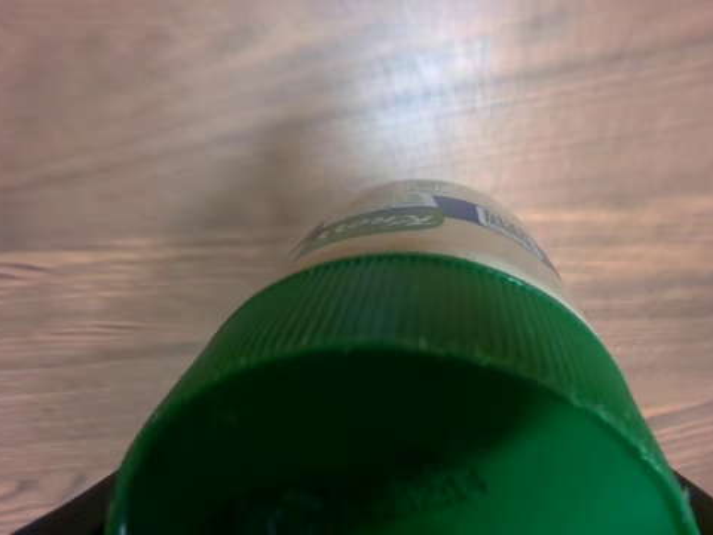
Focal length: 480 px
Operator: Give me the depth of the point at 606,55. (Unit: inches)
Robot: 11.6 in or so.
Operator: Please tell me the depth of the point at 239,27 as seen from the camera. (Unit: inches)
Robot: That's 11.3 in.
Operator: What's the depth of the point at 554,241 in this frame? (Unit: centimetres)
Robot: About 32.4 cm.
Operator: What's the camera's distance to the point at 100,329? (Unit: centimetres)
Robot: Somewhere near 33.2 cm.
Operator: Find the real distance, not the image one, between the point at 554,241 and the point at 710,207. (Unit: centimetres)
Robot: About 11.8 cm, straight-line.
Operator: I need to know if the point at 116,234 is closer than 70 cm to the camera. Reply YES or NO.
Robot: YES.
